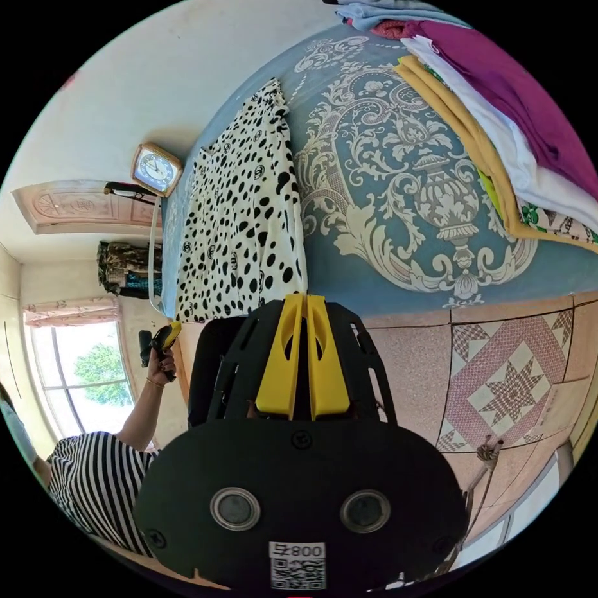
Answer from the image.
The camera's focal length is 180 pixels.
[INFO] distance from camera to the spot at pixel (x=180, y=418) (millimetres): 2886
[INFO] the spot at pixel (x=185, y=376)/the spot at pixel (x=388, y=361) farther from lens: spot at pixel (x=185, y=376)
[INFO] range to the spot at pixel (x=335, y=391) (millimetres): 64
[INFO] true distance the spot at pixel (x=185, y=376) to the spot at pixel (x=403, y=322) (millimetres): 4102
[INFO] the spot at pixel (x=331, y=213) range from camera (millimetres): 244
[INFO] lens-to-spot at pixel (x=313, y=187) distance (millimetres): 266
